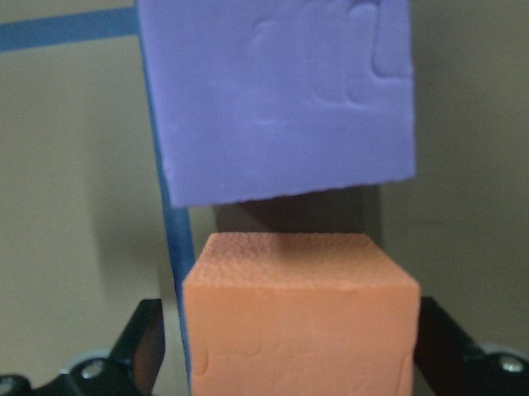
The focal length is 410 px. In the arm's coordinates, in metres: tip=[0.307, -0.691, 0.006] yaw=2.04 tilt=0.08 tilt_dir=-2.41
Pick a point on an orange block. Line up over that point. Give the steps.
Orange block: at (302, 331)
Where the gripper would land: (285, 307)
Gap right in the picture ≈ 0.004 m
Gap up in the picture ≈ 0.014 m, after correcting for the viewing angle (in raw pixels, the point is below the landing spot)
Picture right, in the arm's axes = (cos(yaw), sin(yaw)) = (cos(2.04), sin(2.04)) = (-0.452, 0.892)
Picture up, in the arm's axes = (-sin(yaw), cos(yaw)) = (-0.892, -0.452)
Move = gap right × picture right + gap up × picture up = 0.004 × (-0.452, 0.892) + 0.014 × (-0.892, -0.452) = (-0.014, -0.003) m
New position = tip + move = (0.307, -0.691) + (-0.014, -0.003) = (0.293, -0.694) m
Distance to move = √((-0.014)² + (-0.003)²) = 0.014 m
Already lined up (within 0.02 m)? 0.014 < 0.02, so yes
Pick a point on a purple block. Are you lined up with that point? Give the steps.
Purple block: at (284, 97)
Where the gripper would land: (285, 307)
Gap right in the picture ≈ 0.000 m
Gap up in the picture ≈ 0.072 m
Picture right, in the arm's axes = (cos(yaw), sin(yaw)) = (cos(2.04), sin(2.04)) = (-0.452, 0.892)
Picture up, in the arm's axes = (-sin(yaw), cos(yaw)) = (-0.892, -0.452)
Move = gap right × picture right + gap up × picture up = 0.000 × (-0.452, 0.892) + 0.072 × (-0.892, -0.452) = (-0.064, -0.033) m
New position = tip + move = (0.307, -0.691) + (-0.064, -0.033) = (0.243, -0.724) m
Distance to move = √((-0.064)² + (-0.033)²) = 0.072 m
Lined up (within 0.02 m)? 0.072 ≥ 0.02, so no
